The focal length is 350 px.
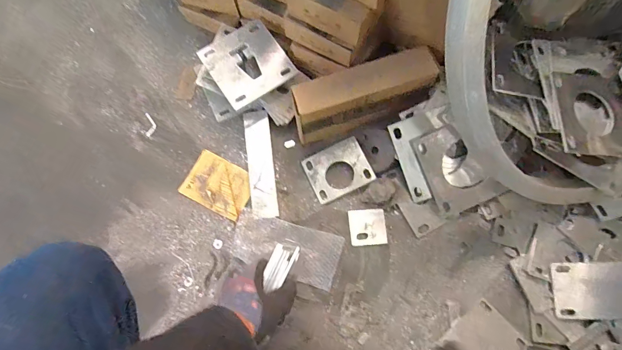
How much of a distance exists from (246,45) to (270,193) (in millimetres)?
301

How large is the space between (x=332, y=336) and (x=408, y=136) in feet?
1.302

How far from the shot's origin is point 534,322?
61.7 cm

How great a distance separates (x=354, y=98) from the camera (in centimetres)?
62.3

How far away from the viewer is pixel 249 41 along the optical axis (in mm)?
698

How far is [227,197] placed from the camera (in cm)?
69.6

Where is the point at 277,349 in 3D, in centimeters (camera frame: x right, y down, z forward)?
(-5.9, 31.0, 61.6)

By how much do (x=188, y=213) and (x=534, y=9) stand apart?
72.8cm

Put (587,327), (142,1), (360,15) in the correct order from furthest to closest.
(142,1), (587,327), (360,15)

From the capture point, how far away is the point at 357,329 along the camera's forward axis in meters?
0.625

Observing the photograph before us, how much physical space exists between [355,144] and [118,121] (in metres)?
0.510

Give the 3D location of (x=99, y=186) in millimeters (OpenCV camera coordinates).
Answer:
(-425, 24, 696)

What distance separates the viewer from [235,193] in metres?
0.696

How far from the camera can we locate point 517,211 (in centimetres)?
66.0

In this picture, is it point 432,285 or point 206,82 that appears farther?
point 206,82

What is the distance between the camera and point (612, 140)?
564mm

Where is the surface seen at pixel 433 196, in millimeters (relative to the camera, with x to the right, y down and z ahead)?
(239, 43, 678)

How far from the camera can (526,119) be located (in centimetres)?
61.1

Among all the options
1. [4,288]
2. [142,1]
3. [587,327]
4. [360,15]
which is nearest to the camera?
[4,288]

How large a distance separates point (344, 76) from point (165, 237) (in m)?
0.464

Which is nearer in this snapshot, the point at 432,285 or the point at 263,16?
the point at 432,285

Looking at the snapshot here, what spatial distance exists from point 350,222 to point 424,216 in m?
0.146

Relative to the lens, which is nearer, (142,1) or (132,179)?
(132,179)
